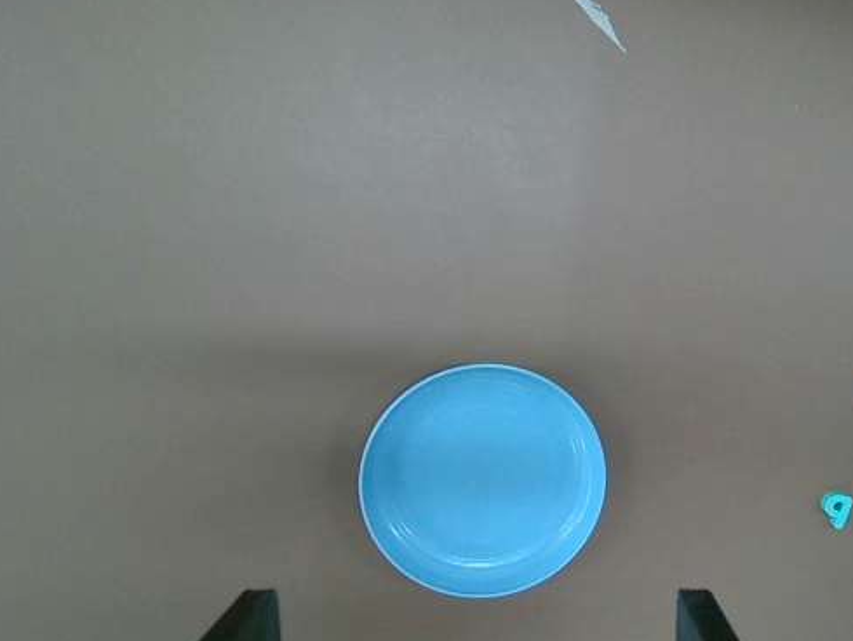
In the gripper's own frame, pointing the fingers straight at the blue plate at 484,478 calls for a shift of 2.2 centimeters left and 7.9 centimeters down.
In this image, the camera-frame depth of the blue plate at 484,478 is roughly 55.8 centimeters.
